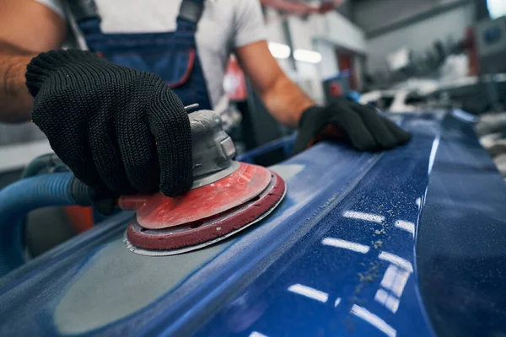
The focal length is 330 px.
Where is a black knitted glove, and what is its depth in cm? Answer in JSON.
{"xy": [112, 124], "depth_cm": 28.0}
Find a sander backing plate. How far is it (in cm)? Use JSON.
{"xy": [206, 226], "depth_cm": 27.3}
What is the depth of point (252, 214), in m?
0.289
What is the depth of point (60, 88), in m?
0.262
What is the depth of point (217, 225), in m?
0.274
